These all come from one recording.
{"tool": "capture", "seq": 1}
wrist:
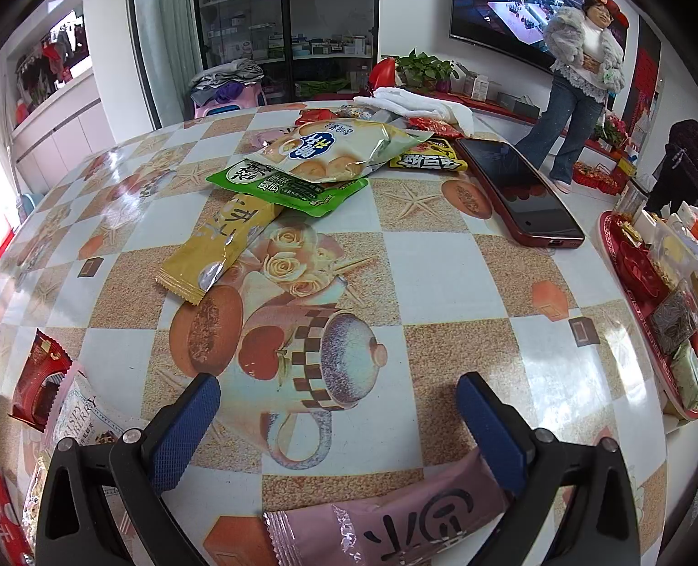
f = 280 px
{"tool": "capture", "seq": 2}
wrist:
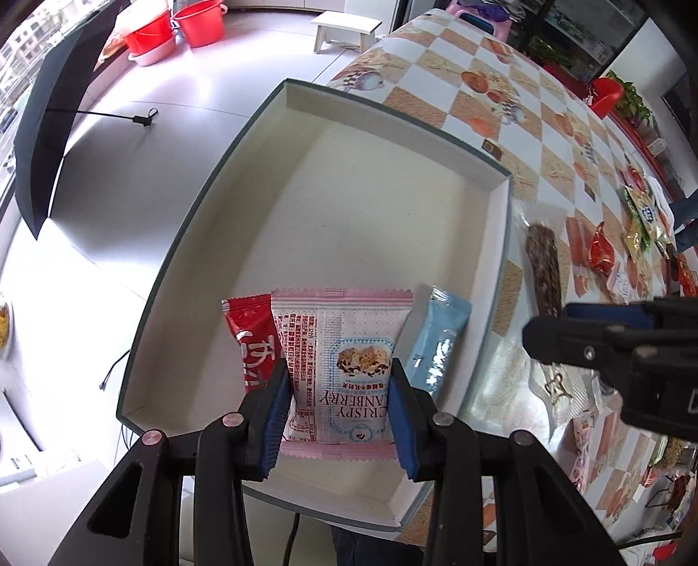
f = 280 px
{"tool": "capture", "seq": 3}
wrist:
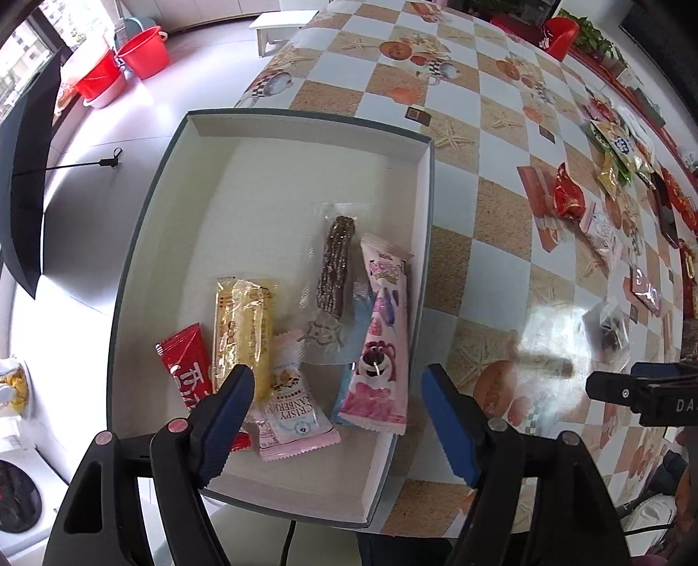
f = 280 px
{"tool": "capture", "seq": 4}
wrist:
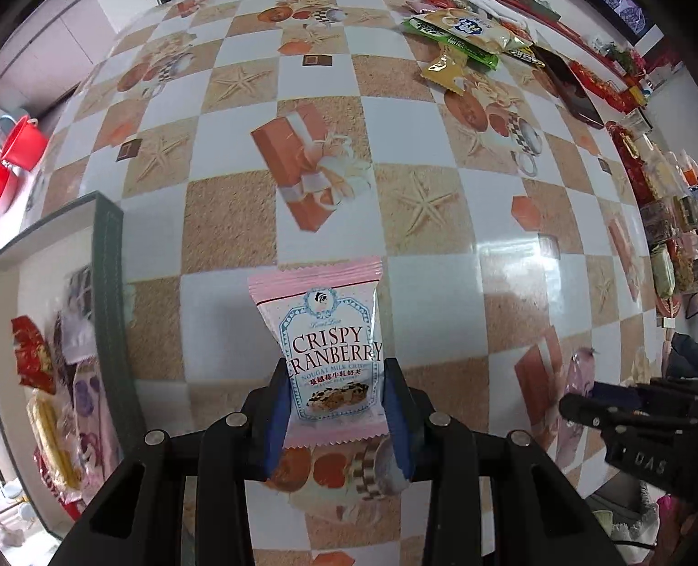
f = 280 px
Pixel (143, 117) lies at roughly 157 mm from the camera.
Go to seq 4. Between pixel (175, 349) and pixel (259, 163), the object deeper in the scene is pixel (259, 163).
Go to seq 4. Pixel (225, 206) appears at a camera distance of 153 mm.
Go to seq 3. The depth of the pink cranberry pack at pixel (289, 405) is 151 mm.
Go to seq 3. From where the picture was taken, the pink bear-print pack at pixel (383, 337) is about 144 mm away.
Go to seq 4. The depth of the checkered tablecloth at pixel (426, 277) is 157 mm.
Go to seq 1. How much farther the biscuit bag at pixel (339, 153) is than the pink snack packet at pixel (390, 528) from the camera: 98 mm.
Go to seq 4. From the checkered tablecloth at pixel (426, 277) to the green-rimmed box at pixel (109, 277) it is 191 mm.
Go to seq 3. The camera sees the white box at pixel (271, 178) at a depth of 198 mm.
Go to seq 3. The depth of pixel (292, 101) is 219 mm.
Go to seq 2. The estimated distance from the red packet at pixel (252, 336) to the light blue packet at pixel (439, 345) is 114 mm.
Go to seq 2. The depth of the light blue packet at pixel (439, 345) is 169 mm.
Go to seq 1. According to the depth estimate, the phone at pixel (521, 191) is 168 mm from the camera.
